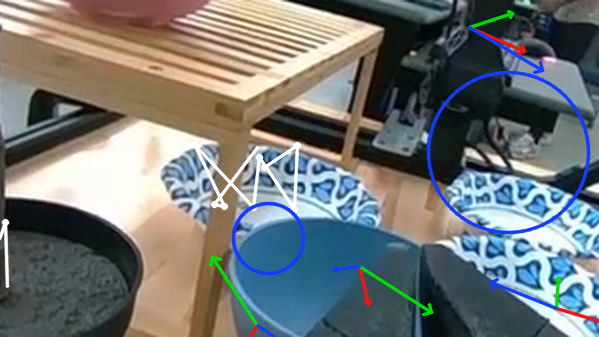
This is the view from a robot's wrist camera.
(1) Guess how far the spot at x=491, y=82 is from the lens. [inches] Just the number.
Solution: 27
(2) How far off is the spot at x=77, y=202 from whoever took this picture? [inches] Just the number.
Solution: 21
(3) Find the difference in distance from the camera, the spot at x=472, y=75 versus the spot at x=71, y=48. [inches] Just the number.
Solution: 14
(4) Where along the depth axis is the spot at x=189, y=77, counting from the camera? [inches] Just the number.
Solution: 13
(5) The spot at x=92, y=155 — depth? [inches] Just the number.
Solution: 24
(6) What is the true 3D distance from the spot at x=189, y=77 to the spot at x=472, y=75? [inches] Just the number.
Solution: 17
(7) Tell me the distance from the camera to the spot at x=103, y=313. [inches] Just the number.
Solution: 11
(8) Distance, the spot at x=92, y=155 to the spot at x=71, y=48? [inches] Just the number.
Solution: 12
